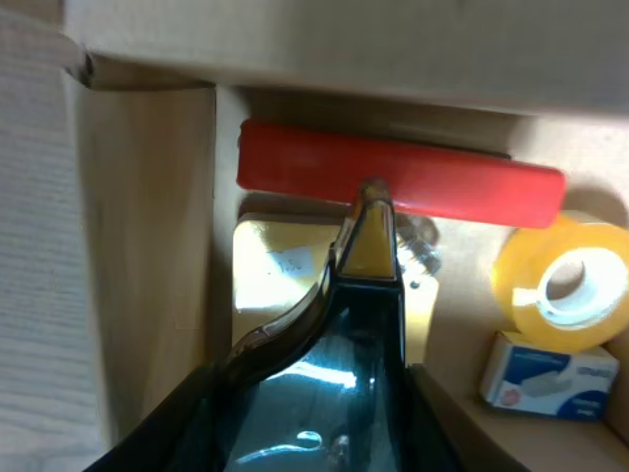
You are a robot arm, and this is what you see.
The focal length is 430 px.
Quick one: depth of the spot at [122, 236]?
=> roughly 7.3 cm
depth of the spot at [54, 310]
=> roughly 17.5 cm
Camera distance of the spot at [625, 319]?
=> roughly 17.2 cm
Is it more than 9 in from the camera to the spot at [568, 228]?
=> nope
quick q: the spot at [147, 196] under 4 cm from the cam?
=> nope
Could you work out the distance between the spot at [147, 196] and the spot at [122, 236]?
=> roughly 1.4 cm
